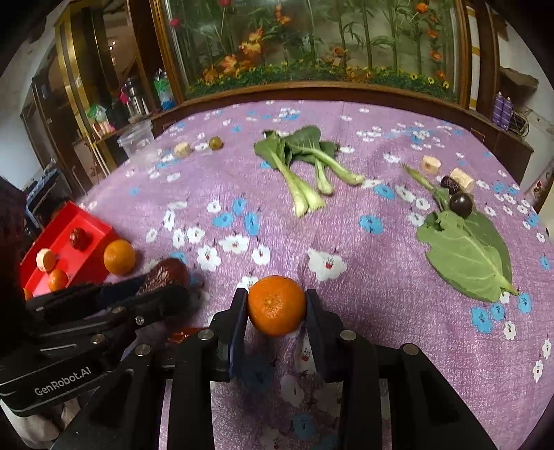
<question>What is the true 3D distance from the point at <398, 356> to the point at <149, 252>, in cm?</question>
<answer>21.9 cm</answer>
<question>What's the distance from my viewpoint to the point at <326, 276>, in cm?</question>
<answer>12.9 cm</answer>
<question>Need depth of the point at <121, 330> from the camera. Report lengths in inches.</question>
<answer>2.9 in</answer>
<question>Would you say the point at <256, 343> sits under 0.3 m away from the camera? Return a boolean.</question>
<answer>true</answer>
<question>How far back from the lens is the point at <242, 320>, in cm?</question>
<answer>9.4 cm</answer>
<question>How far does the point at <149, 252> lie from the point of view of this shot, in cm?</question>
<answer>19.0 cm</answer>
